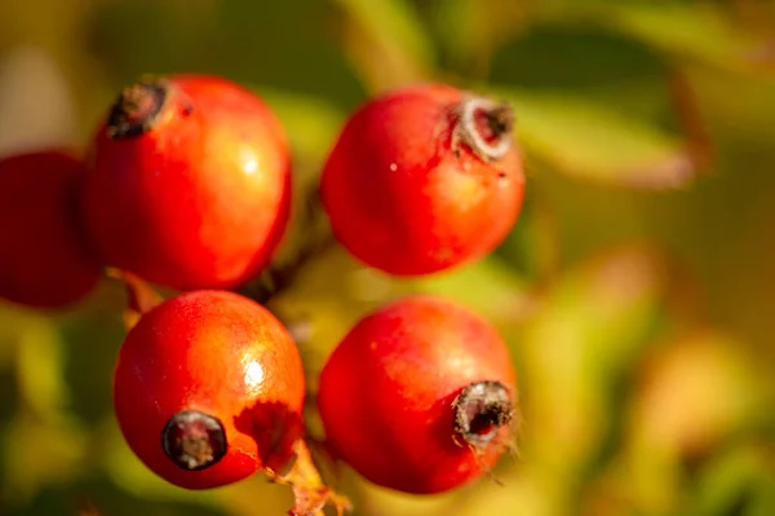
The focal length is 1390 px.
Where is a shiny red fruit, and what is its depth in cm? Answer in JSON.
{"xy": [190, 184], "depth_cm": 7.9}
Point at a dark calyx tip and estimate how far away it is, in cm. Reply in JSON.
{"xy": [482, 411], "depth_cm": 7.6}
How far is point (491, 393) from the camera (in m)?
0.08
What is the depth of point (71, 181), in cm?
9.0
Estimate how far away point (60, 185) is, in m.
0.09
